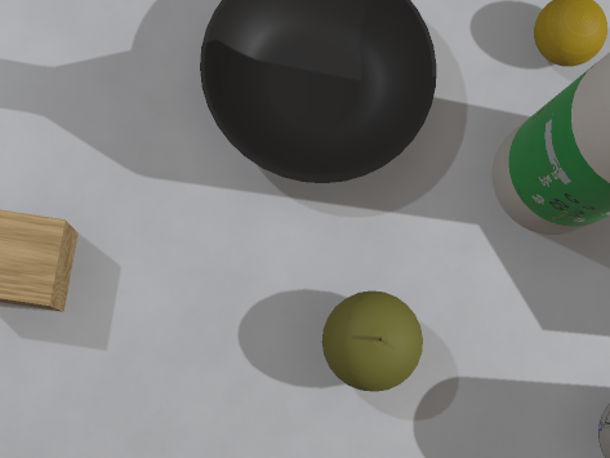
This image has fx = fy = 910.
The z-distance from the camera to the cube seen at (19,258) is 0.591 m.
The estimated depth of the bowl seen at (317,69) from the camera is 0.687 m.
From the lens, the point at (390,306) is about 0.611 m away.
The straight-line distance between the ball seen at (570,30) and the bowl seen at (317,69) is 0.184 m.
Seen from the camera, the ball seen at (570,30) lies at a depth of 0.662 m.
